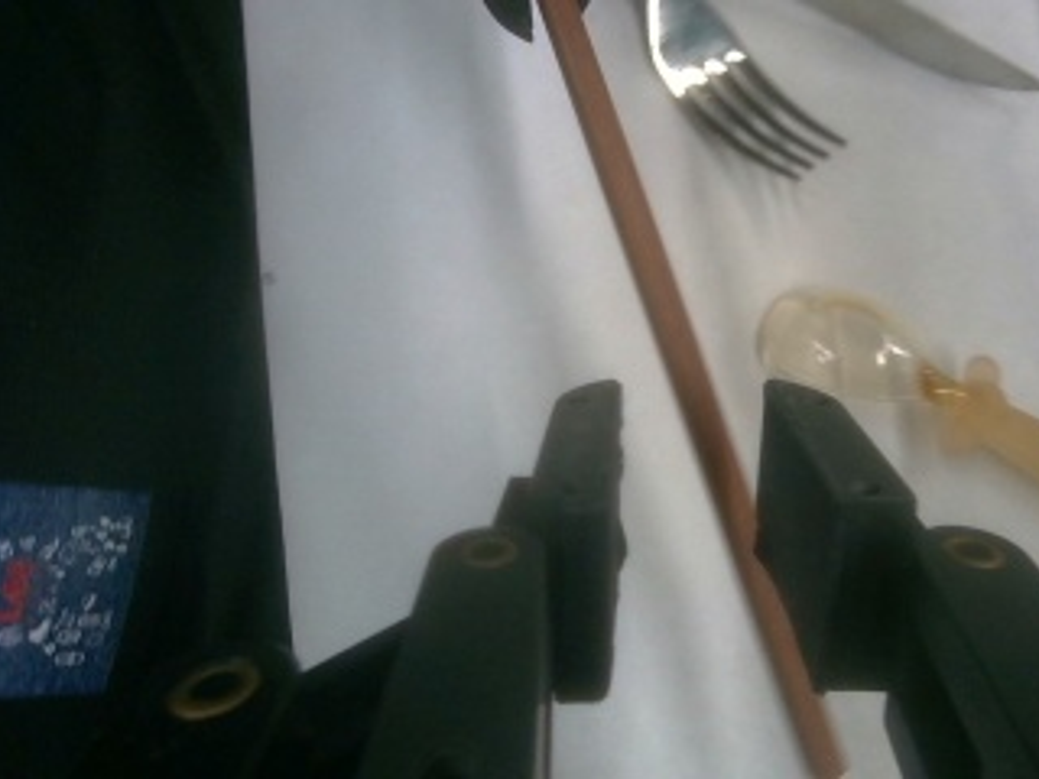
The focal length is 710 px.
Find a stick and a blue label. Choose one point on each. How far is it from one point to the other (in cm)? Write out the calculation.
Stick: pixel (579, 66), depth: about 17.1 cm
Blue label: pixel (40, 543), depth: about 17.2 cm
Difference in the image plane: about 17.7 cm
Depth difference = 17.2 - 17.1 = 0.1 cm
Total distance = sqrt(difference in the image plane^2 + depth difference^2) = sqrt(17.7^2 + 0.1^2) = 17.7 cm
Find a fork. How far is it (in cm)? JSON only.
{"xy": [719, 86], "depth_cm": 18.5}
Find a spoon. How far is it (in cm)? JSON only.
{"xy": [839, 348], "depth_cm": 18.3}
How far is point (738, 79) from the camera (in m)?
0.186
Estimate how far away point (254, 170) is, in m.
0.172
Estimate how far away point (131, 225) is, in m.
0.188
